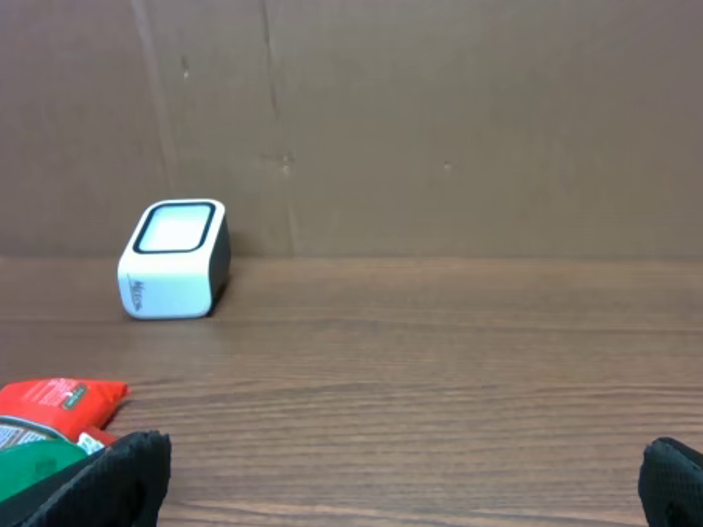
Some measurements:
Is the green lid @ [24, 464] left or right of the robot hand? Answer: To grasp the green lid @ [24, 464], the jaws have to slide left.
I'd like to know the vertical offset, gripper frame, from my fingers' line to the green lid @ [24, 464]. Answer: The vertical component of the green lid @ [24, 464]'s offset from the gripper axis, in the wrist image, is 0.10 m down.
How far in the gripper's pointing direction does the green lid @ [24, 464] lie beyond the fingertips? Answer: In the pointing direction, the distance still to close between the jaws and the green lid @ [24, 464] is 0.10 m.
